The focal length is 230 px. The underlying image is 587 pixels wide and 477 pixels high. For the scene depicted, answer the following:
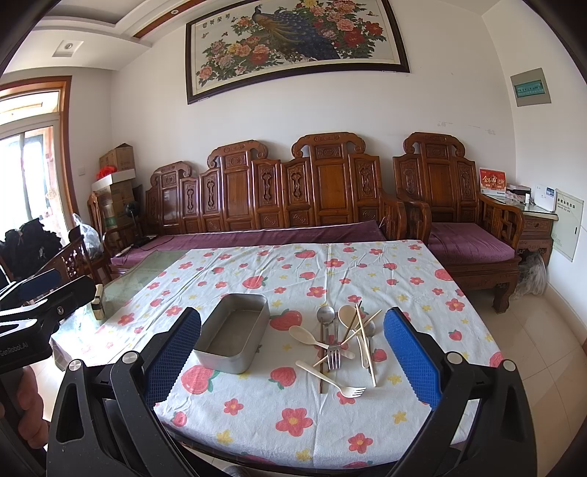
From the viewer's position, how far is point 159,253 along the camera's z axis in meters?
1.10

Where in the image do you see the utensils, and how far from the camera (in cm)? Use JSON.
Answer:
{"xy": [343, 339], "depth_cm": 43.5}

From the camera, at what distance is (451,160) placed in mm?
1251

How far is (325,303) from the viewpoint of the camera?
1.883ft

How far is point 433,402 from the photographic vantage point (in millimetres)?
55

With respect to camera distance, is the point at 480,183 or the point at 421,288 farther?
the point at 480,183

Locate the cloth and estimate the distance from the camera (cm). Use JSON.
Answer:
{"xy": [330, 268], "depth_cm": 74.8}

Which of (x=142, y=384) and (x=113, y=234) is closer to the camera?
(x=142, y=384)

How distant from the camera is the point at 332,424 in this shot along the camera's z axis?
0.27 m

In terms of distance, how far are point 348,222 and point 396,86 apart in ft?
3.64

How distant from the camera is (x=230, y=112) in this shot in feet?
4.97

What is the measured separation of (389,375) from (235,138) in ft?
5.82

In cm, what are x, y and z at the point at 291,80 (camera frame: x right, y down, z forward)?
(-0.3, -123.9, 134.5)

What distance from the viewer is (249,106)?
1.47 metres

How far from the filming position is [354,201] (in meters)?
1.48

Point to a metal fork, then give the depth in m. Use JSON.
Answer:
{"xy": [333, 358], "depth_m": 0.388}

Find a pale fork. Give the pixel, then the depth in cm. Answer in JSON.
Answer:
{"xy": [332, 380], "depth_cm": 34.5}

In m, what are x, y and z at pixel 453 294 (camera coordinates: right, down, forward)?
(0.446, 0.131, 0.501)

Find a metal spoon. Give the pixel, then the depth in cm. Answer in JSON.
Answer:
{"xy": [325, 315], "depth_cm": 51.4}

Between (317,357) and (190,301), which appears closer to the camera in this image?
(317,357)

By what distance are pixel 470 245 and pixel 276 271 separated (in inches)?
39.57

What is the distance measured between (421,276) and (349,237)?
671 millimetres
